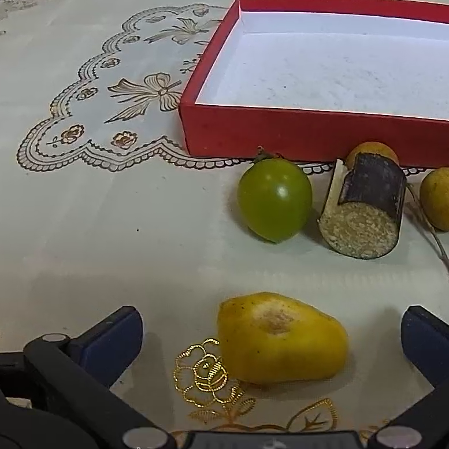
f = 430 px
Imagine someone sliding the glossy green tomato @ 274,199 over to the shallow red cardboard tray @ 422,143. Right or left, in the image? Right.
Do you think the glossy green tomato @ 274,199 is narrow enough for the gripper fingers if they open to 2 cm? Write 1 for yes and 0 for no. 0
